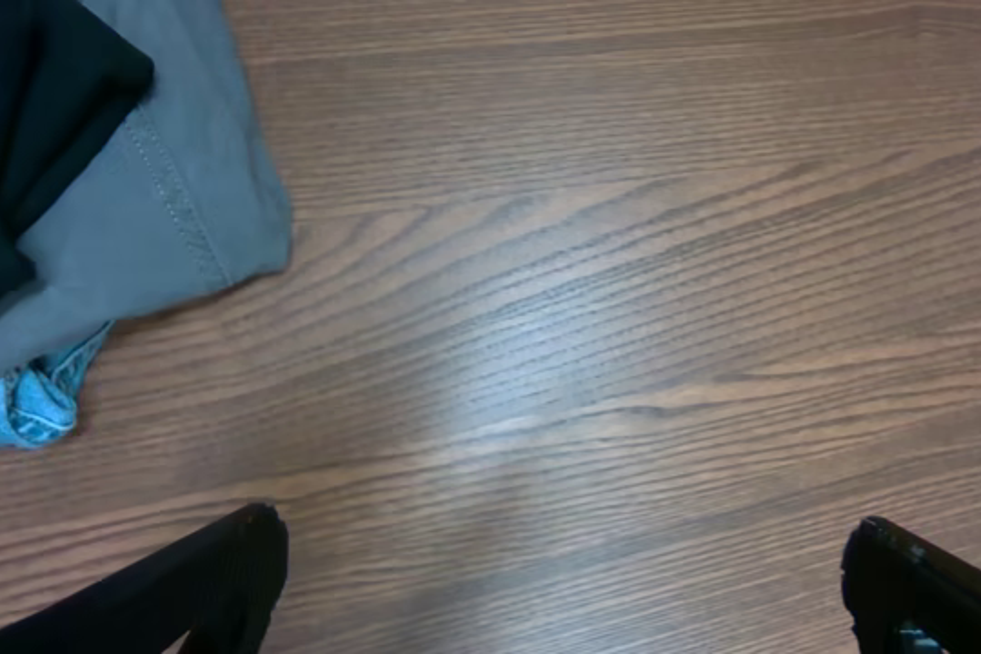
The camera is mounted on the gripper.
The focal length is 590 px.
**Question:** Do you know how far the fingertips are from the black garment at pixel (68, 73)? Reply in plain English.
**Answer:** The gap is 24.9 centimetres.

**Question:** Does the end effector need a leftward or rightward shift to align with the blue fabric at pixel (31, 406)? Reply in plain English.
**Answer:** That's left.

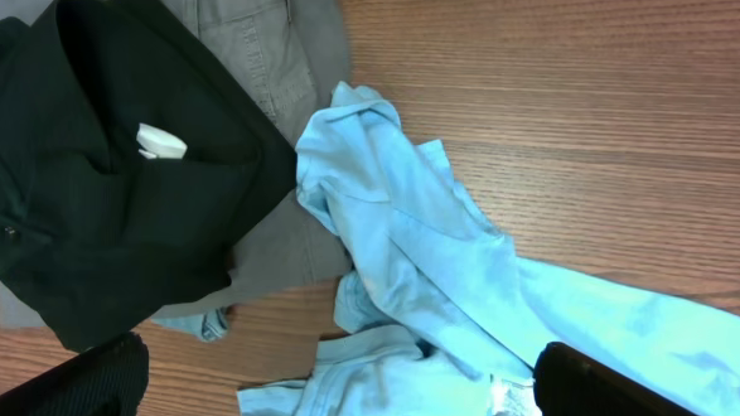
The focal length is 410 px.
**Question:** Do you know how far the fingertips are from the black garment at pixel (104, 228)? Reply in plain English.
**Answer:** The gap is 21.7 centimetres.

**Question:** Does the end effector need a leftward or rightward shift to align with the fabric at pixel (487, 303)? Reply in plain English.
**Answer:** That's right.

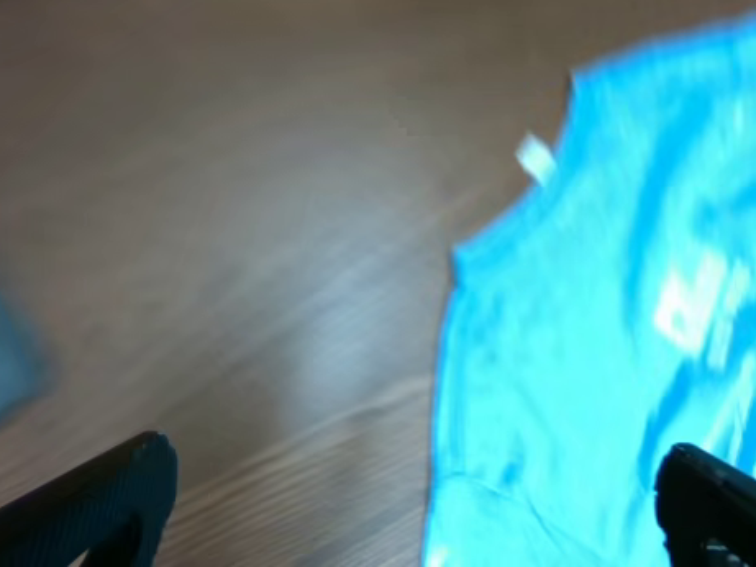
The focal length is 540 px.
**Question:** Do you know how far the fingertips are from the blue fabric at pixel (692, 289)? Reply in plain English.
**Answer:** The gap is 41.6 centimetres.

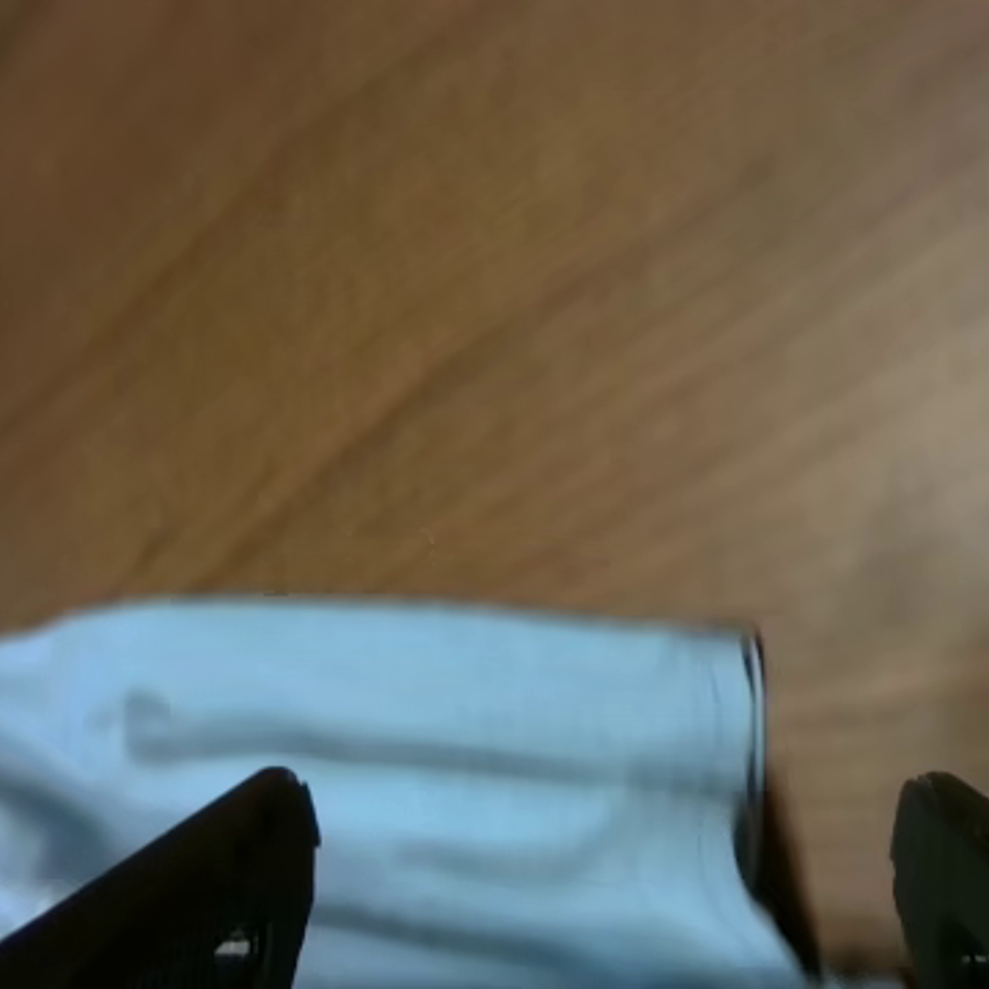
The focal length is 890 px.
**Question:** Do you know how far the fingertips are from the fabric at pixel (520, 751)? Reply in plain English.
**Answer:** The gap is 16.3 centimetres.

